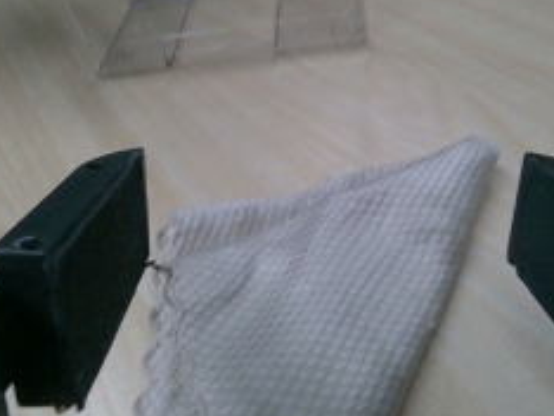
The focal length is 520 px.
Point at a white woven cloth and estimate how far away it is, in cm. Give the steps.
Position in the image: (311, 275)
Endpoints: (166, 281), (453, 281)
Apparent size = 453 - 166 = 287 px
Actual size ≈ 8.4 cm
Depth = focal length · actual size / apparent size = 520 · 8.4 / 287 = 15.2 cm
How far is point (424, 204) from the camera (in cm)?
16.1
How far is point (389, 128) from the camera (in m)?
0.212
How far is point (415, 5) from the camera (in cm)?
27.6
